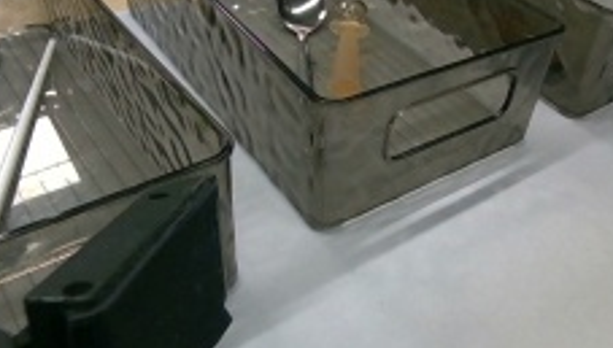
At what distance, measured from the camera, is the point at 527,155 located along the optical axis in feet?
1.076

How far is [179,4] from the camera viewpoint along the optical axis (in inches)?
13.22

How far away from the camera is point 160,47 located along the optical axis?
1.295ft

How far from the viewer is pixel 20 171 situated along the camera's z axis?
0.308 meters

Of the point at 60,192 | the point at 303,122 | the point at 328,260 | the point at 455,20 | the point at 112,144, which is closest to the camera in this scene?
the point at 303,122

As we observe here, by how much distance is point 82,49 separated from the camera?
1.153ft

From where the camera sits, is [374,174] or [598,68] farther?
[598,68]

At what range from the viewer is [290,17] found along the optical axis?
41.5 centimetres

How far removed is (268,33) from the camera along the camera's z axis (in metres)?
0.419

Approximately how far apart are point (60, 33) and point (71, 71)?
37mm

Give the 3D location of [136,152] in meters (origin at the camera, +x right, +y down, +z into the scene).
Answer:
(-0.085, -0.011, 0.317)

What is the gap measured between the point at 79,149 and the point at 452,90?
0.628 feet

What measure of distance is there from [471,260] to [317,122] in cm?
10.0

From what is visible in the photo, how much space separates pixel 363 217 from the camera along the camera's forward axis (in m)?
0.290

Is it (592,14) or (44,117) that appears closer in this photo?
(592,14)

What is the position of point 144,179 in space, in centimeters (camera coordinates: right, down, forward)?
(-7.8, 0.3, 30.5)

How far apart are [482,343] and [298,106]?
12.5 cm

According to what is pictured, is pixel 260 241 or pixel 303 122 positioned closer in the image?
pixel 303 122

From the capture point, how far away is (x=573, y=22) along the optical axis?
0.328 metres

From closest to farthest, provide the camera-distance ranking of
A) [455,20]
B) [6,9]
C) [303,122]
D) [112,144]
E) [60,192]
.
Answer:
[303,122], [60,192], [112,144], [455,20], [6,9]

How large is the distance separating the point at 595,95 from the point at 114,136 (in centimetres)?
28.4

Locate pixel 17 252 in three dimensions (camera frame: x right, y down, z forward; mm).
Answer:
(-81, 22, 183)

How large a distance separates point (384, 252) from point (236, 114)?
0.109m
